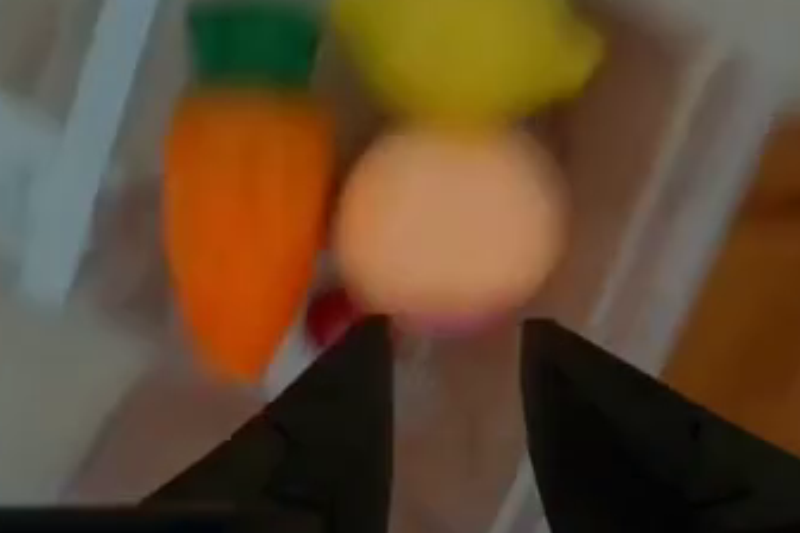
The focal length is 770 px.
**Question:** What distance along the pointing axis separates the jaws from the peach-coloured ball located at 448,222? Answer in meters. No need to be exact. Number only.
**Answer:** 0.07

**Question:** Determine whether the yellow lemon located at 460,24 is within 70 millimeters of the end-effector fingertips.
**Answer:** No.

